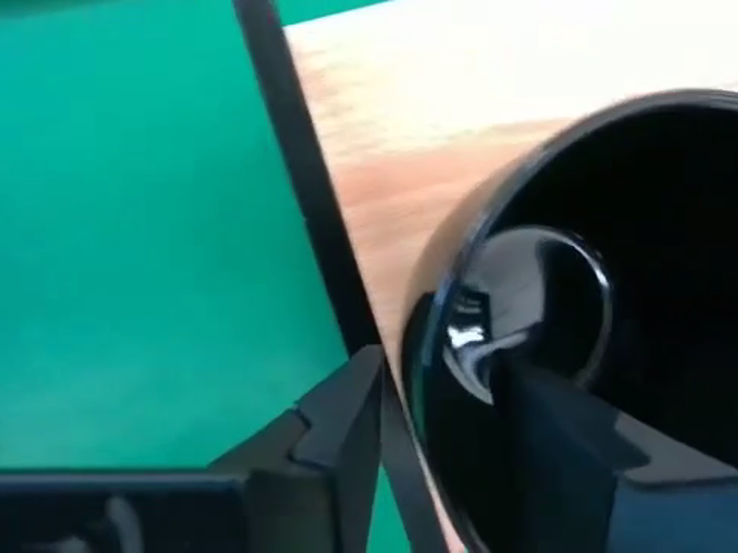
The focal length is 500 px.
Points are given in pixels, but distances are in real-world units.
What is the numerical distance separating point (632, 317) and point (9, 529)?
180 millimetres

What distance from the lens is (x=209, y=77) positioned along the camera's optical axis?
0.313m

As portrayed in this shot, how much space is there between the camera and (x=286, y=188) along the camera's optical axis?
32.0cm

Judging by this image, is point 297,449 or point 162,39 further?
point 162,39

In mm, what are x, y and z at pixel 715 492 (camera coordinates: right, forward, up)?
(30, 40, -18)

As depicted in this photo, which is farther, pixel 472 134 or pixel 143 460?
pixel 143 460

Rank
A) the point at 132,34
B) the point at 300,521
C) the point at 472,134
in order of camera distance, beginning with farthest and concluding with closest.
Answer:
the point at 132,34
the point at 472,134
the point at 300,521

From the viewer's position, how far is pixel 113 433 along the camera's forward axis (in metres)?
0.314

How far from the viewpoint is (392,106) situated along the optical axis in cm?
17.8

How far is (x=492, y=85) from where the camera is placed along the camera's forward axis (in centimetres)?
18.2

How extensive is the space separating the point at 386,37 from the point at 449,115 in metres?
0.035

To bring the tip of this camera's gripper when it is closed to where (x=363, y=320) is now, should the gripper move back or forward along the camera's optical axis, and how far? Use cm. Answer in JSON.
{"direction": "forward", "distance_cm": 4.6}

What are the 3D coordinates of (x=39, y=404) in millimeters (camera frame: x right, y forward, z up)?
(-198, 307, -78)

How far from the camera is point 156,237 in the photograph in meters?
0.312

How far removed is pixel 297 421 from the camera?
7.0 centimetres

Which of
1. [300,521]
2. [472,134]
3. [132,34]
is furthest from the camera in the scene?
[132,34]

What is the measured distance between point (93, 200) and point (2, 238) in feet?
0.181

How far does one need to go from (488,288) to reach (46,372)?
27.4cm

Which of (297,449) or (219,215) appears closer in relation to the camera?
(297,449)

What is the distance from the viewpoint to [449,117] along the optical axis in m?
0.181

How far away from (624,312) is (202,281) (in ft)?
0.796

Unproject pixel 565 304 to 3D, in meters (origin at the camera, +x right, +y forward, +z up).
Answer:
(0.074, 0.183, -0.011)

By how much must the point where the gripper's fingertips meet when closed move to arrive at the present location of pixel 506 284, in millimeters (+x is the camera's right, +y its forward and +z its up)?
(35, 74, 17)

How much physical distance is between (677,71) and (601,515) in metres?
0.195

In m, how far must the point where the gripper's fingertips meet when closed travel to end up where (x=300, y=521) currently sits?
0.066

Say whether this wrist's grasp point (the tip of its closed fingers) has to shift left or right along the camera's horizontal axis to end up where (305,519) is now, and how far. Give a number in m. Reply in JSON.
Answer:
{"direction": "left", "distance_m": 0.022}

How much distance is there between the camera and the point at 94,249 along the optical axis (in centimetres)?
30.8
